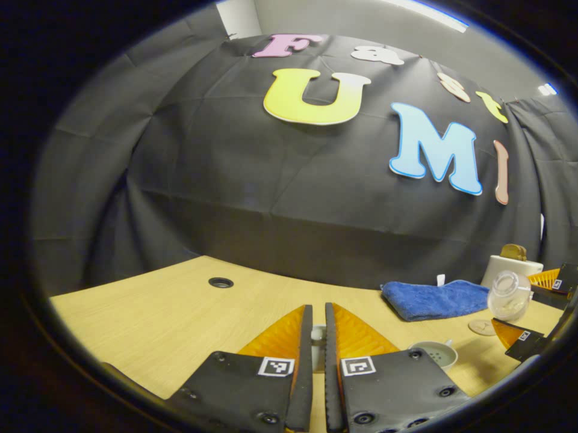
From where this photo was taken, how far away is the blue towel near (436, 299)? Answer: 0.321 m.
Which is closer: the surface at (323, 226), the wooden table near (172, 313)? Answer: The wooden table near (172, 313).
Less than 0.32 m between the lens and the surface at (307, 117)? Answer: No.
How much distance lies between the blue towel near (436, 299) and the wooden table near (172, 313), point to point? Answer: 0.548 m.
